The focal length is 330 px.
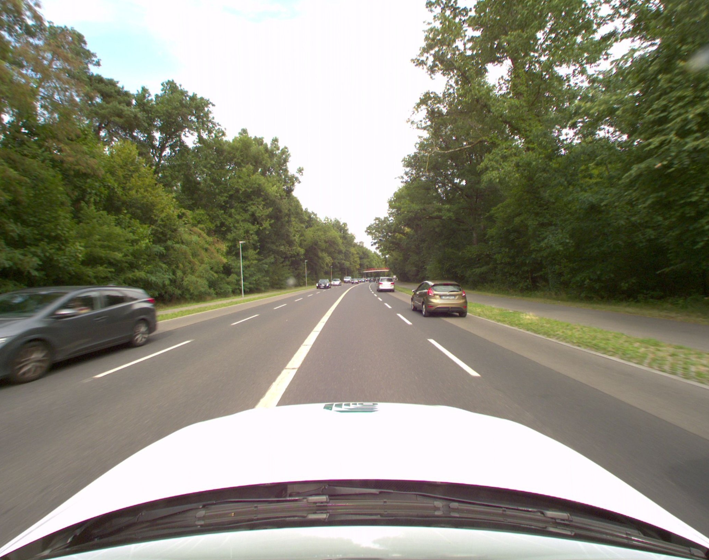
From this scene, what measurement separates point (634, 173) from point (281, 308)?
14754mm

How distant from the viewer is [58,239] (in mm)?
14138

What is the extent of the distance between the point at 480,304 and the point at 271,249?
3522 cm

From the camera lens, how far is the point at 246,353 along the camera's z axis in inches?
266

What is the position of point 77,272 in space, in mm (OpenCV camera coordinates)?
(-12585, -311, 14810)

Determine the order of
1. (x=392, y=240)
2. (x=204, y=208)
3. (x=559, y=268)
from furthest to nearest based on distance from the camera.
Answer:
(x=392, y=240), (x=204, y=208), (x=559, y=268)

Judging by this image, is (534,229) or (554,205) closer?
(554,205)

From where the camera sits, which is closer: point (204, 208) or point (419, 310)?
point (419, 310)

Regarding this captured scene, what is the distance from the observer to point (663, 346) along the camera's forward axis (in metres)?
7.21

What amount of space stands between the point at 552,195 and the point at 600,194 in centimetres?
325

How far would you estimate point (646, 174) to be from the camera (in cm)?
1116

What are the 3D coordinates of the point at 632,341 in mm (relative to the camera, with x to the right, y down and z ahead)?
(6282, 1367, 7761)

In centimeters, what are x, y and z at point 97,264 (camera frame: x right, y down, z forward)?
(-1414, -85, 1798)

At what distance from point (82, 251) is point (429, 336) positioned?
15007 mm

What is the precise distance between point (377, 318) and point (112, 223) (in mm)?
14788

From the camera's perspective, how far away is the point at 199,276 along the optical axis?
83.2 ft

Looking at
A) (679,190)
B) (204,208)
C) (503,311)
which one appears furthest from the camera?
(204,208)

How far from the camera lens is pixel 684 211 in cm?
1170

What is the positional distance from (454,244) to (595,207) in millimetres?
35895

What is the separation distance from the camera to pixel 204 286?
992 inches

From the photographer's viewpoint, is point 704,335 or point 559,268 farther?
point 559,268

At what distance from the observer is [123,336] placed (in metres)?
7.03

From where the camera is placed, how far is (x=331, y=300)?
2393 centimetres
